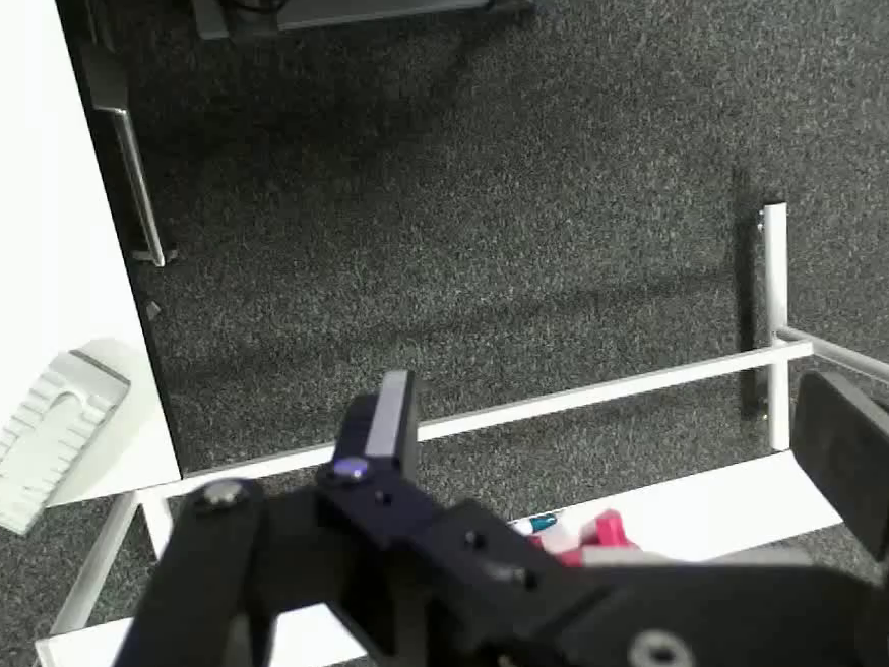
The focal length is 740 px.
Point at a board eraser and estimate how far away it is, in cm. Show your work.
Position in the image: (62, 413)
Endpoints: (9, 418), (74, 464)
Apparent size = √((74 - 9)² + (464 - 418)²) = 80 px
True size ≈ 5.2 cm
Distance from the camera = focal length × true size / apparent size = 740 × 5.2 / 80 = 48.1 cm
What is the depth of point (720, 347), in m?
1.557
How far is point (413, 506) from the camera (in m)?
0.108
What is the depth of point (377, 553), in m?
0.102
